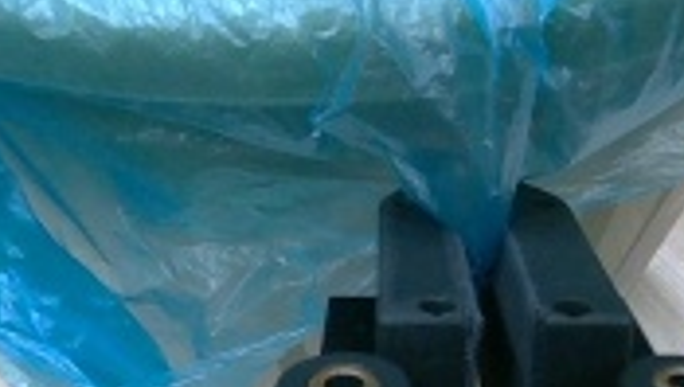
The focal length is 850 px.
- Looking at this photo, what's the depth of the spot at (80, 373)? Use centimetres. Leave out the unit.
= 12.4
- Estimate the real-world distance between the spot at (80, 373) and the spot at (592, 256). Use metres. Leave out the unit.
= 0.077
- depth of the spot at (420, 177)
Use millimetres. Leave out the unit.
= 92
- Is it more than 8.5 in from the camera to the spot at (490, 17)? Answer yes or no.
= no
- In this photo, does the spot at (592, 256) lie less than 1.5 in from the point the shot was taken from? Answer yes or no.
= no
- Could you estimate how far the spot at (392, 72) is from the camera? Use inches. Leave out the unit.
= 3.9
